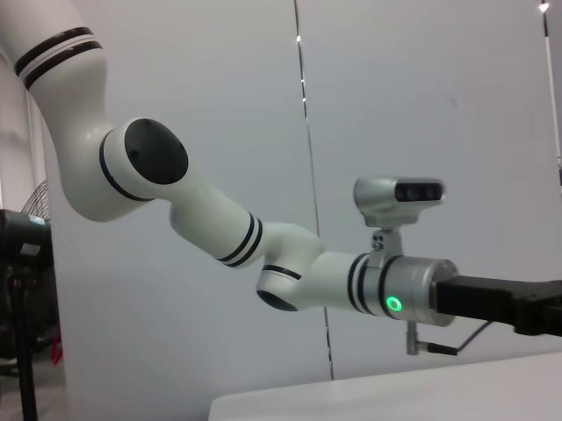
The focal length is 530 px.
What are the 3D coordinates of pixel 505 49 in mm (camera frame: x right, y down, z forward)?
(349, -260, 859)

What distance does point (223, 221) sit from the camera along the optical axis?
0.513 metres

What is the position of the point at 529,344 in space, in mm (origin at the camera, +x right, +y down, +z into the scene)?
(394, 215, 872)

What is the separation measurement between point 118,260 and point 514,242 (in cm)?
63.2

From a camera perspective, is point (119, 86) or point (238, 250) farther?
point (119, 86)

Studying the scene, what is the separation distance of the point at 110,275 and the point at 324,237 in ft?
1.109

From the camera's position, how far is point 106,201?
0.462 meters

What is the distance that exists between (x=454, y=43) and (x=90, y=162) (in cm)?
63.6

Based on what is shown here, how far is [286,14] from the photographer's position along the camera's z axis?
0.843 m

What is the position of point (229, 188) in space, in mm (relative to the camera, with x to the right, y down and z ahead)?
(-91, -37, 838)

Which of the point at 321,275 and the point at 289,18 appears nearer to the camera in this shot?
the point at 321,275

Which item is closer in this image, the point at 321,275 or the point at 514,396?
the point at 321,275

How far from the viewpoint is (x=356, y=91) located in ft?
2.791

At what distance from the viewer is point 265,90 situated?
0.842 meters

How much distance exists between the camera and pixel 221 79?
0.837 m

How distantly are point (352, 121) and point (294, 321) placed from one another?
1.092ft

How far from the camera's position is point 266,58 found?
2.761ft

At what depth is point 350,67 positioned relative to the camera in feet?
2.788

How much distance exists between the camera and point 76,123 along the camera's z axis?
0.451 m

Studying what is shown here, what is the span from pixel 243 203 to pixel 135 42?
0.298 m

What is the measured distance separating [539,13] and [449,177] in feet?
0.982
